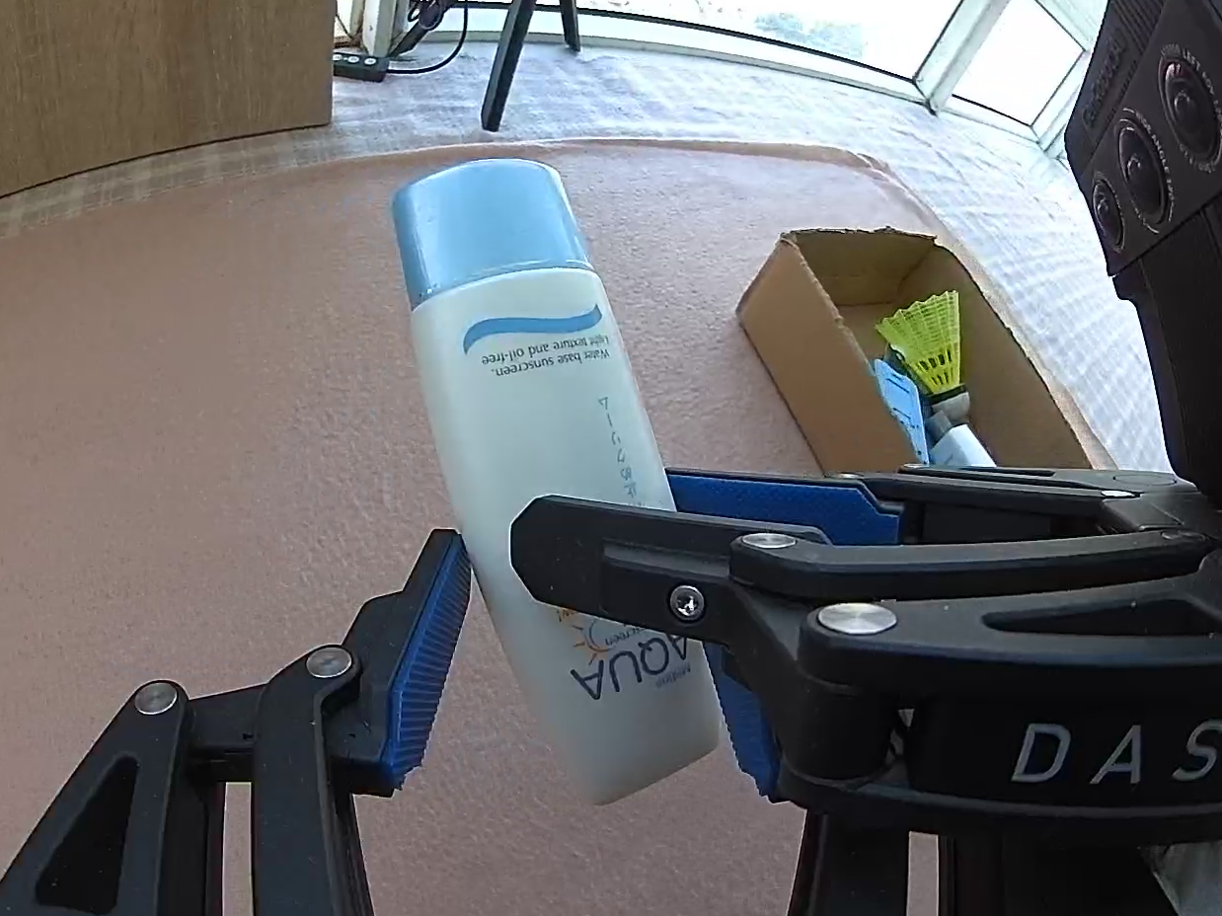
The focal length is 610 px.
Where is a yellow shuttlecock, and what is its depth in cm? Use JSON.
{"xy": [924, 330], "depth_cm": 34.2}
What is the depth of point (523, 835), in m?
0.171
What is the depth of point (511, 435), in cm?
11.7
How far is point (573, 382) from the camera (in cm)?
12.2
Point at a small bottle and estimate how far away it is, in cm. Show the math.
Pixel: (529, 392)
Edge pixels: (454, 509), (654, 444)
Span in the image = √((654 − 454)² + (509 − 444)²) = 210 px
Real span ≈ 4.3 cm
Distance = focal length × real span ÷ span in the image = 610 × 4.3 ÷ 210 = 12.5 cm
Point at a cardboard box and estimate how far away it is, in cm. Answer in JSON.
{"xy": [809, 312], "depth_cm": 29.6}
